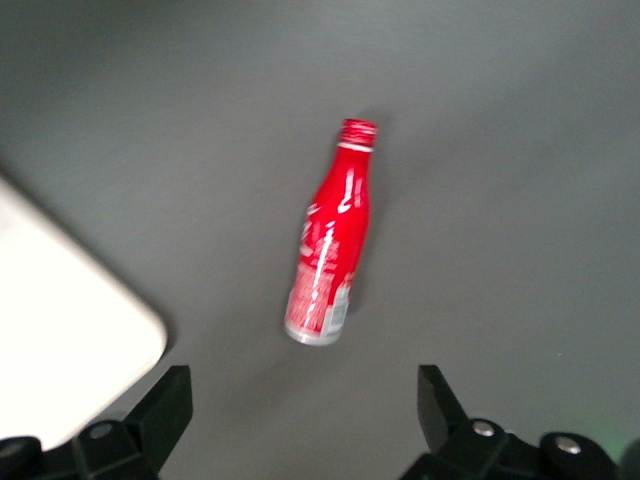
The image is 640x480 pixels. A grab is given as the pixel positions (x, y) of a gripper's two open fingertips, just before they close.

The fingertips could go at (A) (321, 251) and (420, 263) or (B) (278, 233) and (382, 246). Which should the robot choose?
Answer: B

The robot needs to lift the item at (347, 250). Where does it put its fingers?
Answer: [[290, 223], [374, 239]]

